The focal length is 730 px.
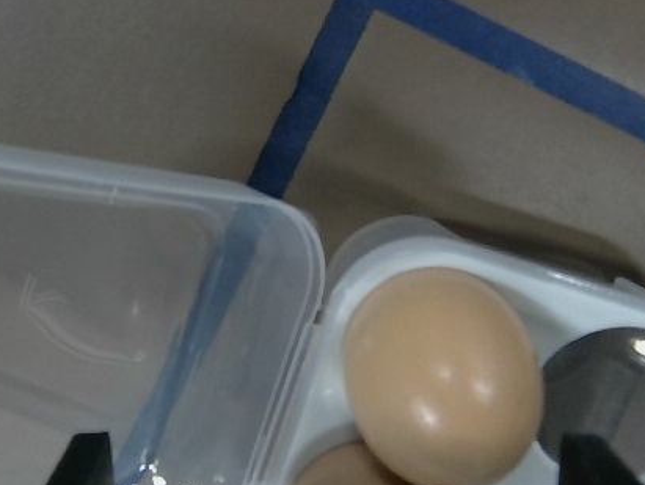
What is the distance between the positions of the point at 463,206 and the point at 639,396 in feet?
0.215

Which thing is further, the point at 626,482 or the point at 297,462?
the point at 297,462

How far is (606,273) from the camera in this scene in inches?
7.98

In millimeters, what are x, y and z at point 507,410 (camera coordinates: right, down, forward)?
(36, 33, 146)

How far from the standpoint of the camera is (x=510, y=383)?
0.146 metres

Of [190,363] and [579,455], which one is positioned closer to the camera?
[579,455]

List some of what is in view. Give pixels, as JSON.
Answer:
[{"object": "clear lid", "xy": [19, 342]}]

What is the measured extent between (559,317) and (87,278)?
0.389 ft

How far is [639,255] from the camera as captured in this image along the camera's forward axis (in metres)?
0.202

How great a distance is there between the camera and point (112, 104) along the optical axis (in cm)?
18.5

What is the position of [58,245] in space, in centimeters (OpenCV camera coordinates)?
(-7.0, 0.1, 18.8)

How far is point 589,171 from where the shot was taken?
0.195 m

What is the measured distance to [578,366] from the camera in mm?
194

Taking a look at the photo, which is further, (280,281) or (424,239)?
(280,281)

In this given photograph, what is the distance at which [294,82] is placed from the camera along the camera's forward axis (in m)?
0.186

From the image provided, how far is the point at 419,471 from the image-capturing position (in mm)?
152

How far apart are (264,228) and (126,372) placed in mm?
57

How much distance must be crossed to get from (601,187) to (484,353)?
7.5 centimetres
